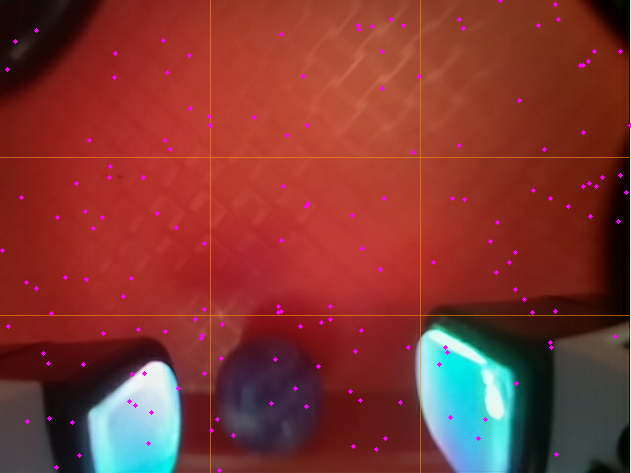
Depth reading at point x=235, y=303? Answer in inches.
about 3.4 inches
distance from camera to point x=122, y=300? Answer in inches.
about 3.5 inches
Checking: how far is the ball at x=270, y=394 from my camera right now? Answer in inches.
about 2.7 inches
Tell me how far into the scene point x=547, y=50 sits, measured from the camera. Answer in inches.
about 2.7 inches
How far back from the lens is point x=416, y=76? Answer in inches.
about 2.9 inches
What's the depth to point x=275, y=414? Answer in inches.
about 2.7 inches
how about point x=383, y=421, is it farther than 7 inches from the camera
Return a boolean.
false
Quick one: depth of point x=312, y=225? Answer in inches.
about 3.2 inches
